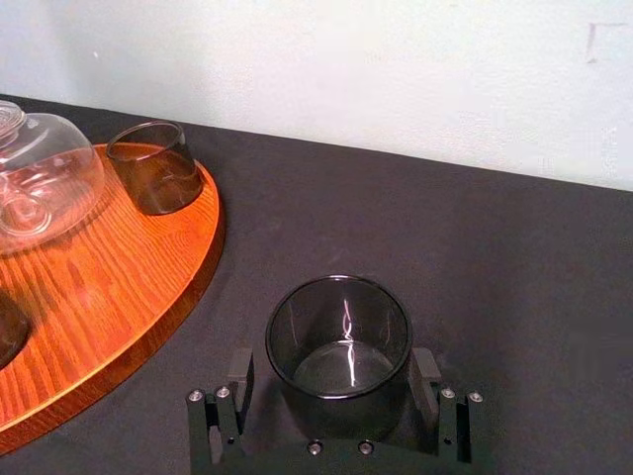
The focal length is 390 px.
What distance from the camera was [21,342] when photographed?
25.6 cm

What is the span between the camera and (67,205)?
323 mm

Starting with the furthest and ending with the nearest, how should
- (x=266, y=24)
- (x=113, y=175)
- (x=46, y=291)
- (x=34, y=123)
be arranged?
(x=113, y=175) → (x=266, y=24) → (x=34, y=123) → (x=46, y=291)

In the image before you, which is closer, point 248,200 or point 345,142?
point 248,200

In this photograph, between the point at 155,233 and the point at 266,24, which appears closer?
the point at 155,233

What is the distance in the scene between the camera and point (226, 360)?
233 mm

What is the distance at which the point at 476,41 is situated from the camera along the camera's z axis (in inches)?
11.71

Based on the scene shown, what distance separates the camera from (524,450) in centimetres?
18.0

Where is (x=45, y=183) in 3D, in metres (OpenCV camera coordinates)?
(-0.219, -0.048, 0.308)

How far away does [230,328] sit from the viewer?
0.822 ft

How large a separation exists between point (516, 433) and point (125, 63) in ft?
1.84

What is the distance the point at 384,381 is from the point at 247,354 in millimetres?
61

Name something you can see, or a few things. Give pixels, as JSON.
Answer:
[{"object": "glass", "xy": [340, 336]}]

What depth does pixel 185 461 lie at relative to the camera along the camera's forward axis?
0.636 feet

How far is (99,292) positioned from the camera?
284 millimetres

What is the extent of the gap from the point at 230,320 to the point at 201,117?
0.33m

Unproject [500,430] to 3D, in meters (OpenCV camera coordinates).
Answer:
(0.088, 0.091, 0.187)

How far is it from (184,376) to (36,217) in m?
0.19
